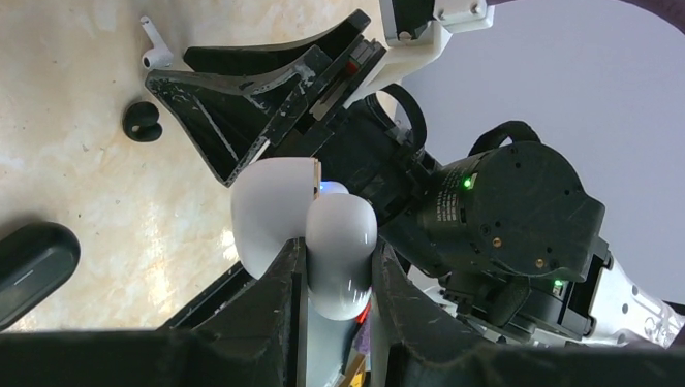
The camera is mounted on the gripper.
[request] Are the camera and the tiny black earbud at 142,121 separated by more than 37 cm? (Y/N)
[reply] N.
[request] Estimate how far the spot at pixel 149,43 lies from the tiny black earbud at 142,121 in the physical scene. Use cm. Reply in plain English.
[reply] The distance from the tiny black earbud at 142,121 to the spot at pixel 149,43 is 4.6 cm.
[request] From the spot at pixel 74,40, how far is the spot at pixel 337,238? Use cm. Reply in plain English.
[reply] The spot at pixel 74,40 and the spot at pixel 337,238 are 18.5 cm apart.
